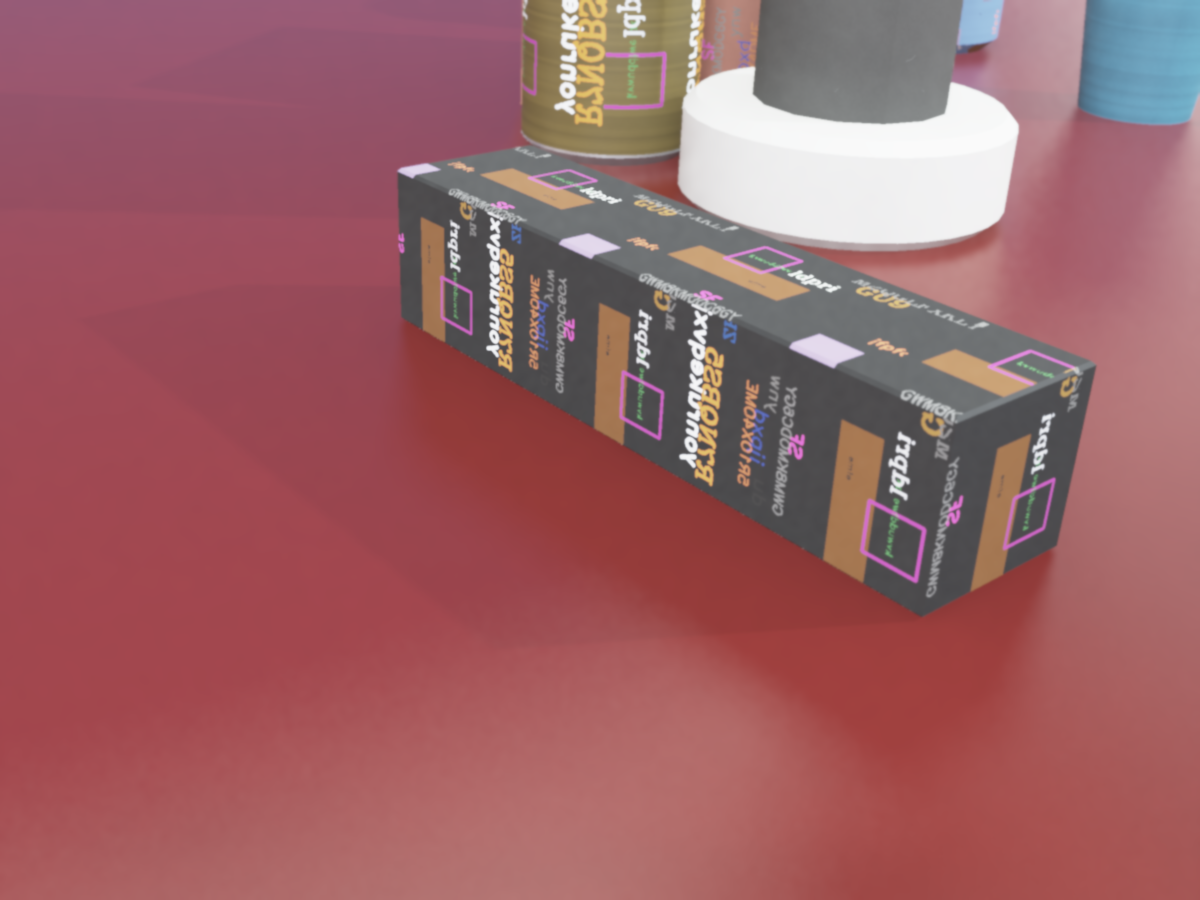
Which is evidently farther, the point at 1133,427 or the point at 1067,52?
the point at 1067,52

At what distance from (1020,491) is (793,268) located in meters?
0.072

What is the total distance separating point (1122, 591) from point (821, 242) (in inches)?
7.67

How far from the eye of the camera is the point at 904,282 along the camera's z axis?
42.2cm

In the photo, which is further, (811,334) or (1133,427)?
(1133,427)

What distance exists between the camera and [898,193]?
0.433m

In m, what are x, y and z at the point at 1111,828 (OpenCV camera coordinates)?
(0.077, 0.057, 0.215)

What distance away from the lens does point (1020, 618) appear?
265mm

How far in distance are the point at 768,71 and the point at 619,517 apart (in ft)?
0.721

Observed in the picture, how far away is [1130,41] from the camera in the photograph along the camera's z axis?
591 millimetres

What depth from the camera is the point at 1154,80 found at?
0.595 m

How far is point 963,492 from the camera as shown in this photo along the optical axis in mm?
254

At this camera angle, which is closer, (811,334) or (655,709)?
(655,709)

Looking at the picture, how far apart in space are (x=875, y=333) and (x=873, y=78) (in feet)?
0.625

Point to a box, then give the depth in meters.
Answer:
(753, 368), 0.279 meters

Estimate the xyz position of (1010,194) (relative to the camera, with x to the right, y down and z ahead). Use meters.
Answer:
(0.146, -0.091, 0.506)

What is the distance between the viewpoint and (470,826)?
210mm

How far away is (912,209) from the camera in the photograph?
437 millimetres
